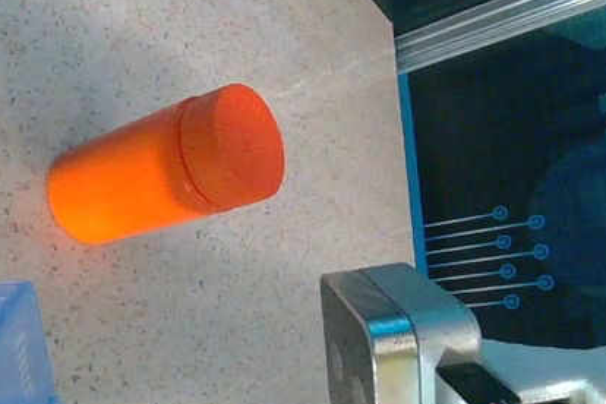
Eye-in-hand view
[request] Find the orange bottle. Give the pixel, then the depth in centimeters.
[reply] (166, 170), 23.6 centimetres
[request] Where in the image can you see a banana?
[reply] No banana visible.
